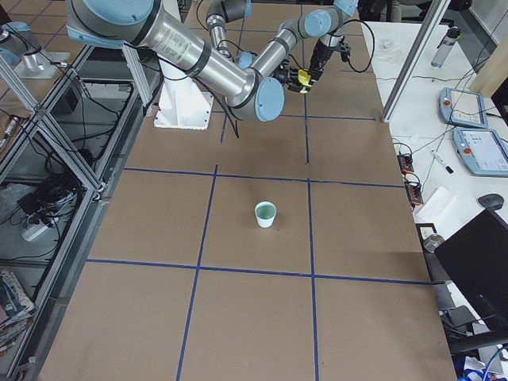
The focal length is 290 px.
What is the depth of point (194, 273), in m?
1.009
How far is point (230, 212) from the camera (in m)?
1.147
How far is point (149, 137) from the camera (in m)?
1.374
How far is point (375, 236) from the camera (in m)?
1.092
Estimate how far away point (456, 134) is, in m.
1.503
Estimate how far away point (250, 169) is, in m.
1.271
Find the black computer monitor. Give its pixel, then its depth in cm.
(477, 253), 82.0 cm
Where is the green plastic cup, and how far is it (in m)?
(265, 211), 1.122 m
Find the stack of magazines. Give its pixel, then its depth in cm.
(17, 310), 151.3 cm
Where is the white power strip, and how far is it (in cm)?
(28, 234), 186.6 cm
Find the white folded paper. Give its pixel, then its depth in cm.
(438, 205), 126.6 cm
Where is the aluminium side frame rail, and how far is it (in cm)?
(51, 311), 172.9 cm
